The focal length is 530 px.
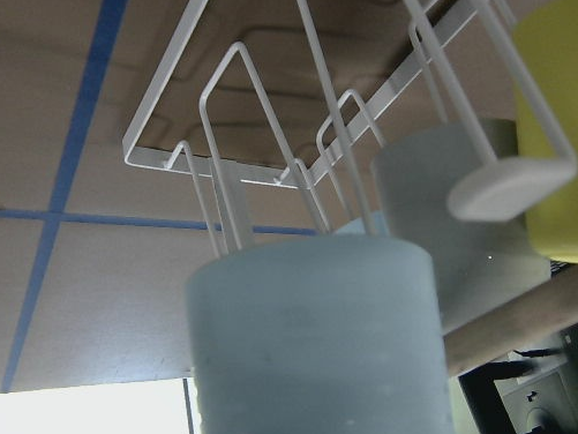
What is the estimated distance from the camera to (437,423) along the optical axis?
0.400ft

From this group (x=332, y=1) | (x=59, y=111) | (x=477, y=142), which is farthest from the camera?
(x=59, y=111)

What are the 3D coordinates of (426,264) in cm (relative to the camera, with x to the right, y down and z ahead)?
(3.4, 1.2, 13.5)

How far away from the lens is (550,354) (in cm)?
62.1

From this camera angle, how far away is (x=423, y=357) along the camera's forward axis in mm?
123

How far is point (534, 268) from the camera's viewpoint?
8.13 inches

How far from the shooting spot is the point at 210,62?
0.267 metres

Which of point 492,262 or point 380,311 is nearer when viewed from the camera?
point 380,311

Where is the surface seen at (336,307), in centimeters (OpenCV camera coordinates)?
(1.0, 2.0, 11.6)

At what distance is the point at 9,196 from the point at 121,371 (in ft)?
1.293

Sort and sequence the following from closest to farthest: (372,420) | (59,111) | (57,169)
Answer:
(372,420) < (59,111) < (57,169)

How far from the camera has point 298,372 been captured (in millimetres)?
114

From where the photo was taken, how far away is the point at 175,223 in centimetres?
39.4

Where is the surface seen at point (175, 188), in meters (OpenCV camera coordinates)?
(-0.076, -0.019, 0.356)

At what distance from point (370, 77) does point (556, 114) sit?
143 millimetres

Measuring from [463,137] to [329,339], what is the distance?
0.127 meters

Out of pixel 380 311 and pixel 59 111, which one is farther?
pixel 59 111

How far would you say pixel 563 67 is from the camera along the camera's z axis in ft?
0.559

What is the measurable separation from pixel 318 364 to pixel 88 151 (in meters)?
0.237

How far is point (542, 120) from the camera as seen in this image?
119 millimetres

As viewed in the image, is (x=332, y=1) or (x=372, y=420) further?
(x=332, y=1)

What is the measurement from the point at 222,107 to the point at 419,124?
0.445 ft
